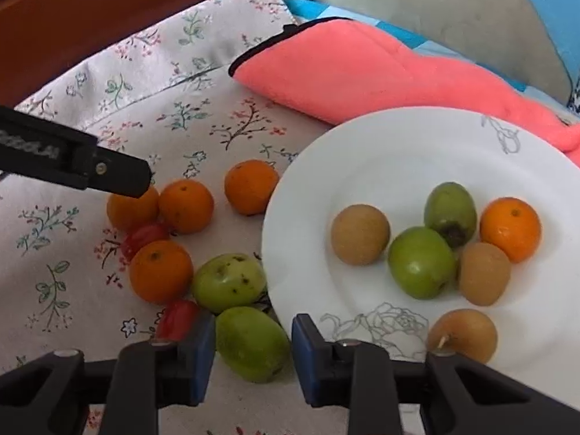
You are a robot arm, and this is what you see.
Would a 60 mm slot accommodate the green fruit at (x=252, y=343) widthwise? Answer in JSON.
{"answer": true}

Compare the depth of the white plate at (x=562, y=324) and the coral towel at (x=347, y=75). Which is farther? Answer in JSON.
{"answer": "coral towel"}

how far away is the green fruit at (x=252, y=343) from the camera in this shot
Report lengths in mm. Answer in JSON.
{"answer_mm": 170}

